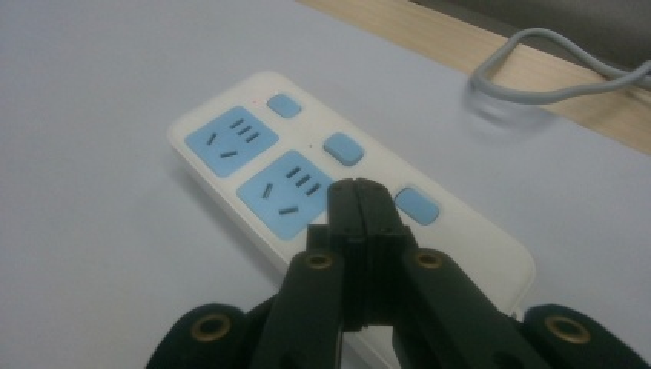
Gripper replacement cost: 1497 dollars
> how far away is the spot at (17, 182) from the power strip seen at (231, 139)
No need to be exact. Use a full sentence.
The power strip seen at (231, 139) and the spot at (17, 182) are 126 mm apart.
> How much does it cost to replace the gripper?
Replacing the gripper costs 1497 dollars.
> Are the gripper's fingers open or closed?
Closed together
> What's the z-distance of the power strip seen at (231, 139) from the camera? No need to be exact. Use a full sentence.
The power strip seen at (231, 139) lies at roughly 159 mm from the camera.
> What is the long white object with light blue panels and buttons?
A power strip
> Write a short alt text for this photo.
A dark robot gripper reaches over a white and blue power strip on a pale surface.
